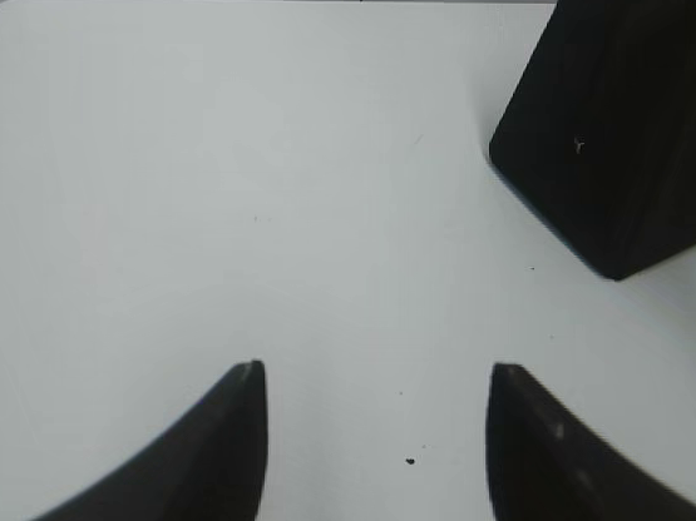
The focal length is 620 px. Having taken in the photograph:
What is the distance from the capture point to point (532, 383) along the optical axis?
4.21 inches

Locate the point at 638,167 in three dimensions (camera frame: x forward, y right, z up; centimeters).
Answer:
(39.2, 18.6, 6.0)

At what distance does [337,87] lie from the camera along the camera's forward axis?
1.921 feet

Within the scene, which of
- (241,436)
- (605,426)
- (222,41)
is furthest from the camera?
(222,41)

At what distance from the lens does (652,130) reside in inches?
14.85

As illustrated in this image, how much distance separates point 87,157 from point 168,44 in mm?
180

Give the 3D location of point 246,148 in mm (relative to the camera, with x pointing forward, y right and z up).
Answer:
(526, -87, 96)

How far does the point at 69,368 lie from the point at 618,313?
0.356 meters

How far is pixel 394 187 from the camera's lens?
0.496m

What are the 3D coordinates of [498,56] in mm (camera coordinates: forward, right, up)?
(620, 153, 207)

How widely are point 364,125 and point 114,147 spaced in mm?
213

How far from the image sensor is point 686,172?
15.18 inches

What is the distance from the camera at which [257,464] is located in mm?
113

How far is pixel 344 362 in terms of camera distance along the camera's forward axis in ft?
1.284

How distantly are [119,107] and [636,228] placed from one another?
442 millimetres

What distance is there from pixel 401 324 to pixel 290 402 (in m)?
0.090

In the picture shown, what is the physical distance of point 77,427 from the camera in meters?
0.363

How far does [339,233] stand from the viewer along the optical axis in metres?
0.463

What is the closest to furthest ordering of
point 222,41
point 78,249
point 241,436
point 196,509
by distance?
point 196,509 < point 241,436 < point 78,249 < point 222,41

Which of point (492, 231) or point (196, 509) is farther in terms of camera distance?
point (492, 231)

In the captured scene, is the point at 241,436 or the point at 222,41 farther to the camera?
the point at 222,41

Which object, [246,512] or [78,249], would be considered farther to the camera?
[78,249]

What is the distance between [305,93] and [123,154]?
173 millimetres
